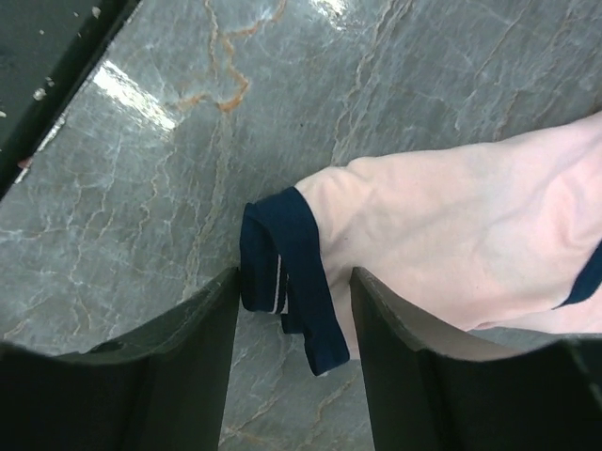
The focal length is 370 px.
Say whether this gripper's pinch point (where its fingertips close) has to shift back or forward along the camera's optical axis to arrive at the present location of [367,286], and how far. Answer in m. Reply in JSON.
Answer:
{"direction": "back", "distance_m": 0.030}

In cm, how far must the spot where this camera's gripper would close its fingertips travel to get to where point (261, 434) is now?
9.7

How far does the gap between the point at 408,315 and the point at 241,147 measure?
8.2 cm

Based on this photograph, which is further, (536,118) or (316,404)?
(316,404)

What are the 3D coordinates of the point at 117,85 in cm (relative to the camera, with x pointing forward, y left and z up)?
(12.2, 6.1, 4.7)

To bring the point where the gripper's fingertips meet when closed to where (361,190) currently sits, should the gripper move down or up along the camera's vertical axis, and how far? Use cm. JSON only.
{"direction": "up", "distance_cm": 3.3}

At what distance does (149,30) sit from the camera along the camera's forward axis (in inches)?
4.62

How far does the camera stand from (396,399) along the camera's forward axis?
0.08m

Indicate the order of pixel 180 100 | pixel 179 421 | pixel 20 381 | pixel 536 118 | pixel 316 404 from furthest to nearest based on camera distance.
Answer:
pixel 316 404
pixel 536 118
pixel 180 100
pixel 179 421
pixel 20 381

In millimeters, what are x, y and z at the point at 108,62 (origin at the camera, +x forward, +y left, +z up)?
(119, 62, 53)

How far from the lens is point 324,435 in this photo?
195mm

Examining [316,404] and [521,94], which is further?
[316,404]

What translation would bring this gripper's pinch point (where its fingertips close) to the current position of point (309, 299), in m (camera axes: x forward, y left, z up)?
(-0.014, -0.006, -0.006)

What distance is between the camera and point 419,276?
0.481ft

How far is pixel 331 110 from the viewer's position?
0.14m

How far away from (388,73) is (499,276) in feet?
0.30

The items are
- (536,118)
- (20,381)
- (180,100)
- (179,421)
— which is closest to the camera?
(20,381)

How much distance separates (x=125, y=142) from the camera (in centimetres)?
12.8

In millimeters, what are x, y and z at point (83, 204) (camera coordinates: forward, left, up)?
(134, 79, 8)

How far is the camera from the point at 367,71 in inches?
5.18

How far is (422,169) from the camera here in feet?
0.43

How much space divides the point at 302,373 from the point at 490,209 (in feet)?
0.37

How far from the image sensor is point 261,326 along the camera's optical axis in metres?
0.16

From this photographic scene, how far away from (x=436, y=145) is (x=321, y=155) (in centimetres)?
4.7

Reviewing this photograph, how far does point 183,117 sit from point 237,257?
57 mm

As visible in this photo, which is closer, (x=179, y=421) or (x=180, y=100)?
(x=179, y=421)

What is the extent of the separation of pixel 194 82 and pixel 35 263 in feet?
0.30
